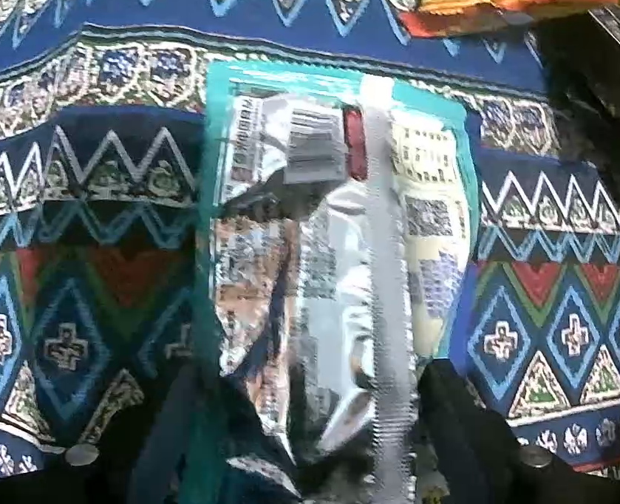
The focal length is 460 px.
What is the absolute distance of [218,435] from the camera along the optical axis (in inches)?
4.27

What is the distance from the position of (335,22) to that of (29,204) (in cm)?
12.7

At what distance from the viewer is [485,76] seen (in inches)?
6.60

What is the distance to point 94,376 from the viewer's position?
116 mm

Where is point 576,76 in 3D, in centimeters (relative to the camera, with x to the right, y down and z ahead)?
(11.6, -7.6, 16.3)

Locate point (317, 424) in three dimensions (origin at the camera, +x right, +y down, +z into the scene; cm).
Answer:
(0.2, 4.2, 10.6)

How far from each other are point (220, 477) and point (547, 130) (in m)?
0.18

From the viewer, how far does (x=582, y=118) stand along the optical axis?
0.17m

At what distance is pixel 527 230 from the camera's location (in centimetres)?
15.9

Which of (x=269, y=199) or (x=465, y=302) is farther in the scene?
(x=465, y=302)

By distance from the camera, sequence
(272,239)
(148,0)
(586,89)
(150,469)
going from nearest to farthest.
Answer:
1. (150,469)
2. (272,239)
3. (148,0)
4. (586,89)

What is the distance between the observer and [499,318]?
15.0 cm

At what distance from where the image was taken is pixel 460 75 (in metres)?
0.17

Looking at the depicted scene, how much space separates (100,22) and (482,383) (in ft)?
0.60

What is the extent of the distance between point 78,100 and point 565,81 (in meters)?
0.20

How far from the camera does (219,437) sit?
0.11 m

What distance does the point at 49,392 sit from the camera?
4.47 inches

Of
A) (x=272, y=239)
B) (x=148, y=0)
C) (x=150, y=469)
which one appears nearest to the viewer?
(x=150, y=469)

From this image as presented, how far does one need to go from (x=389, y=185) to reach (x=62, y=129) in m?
0.10

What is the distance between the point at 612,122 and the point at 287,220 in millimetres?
143

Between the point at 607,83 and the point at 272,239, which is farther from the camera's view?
the point at 607,83

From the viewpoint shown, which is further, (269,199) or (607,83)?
(607,83)

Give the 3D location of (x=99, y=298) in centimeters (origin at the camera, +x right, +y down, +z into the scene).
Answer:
(-6.0, 1.4, 12.0)
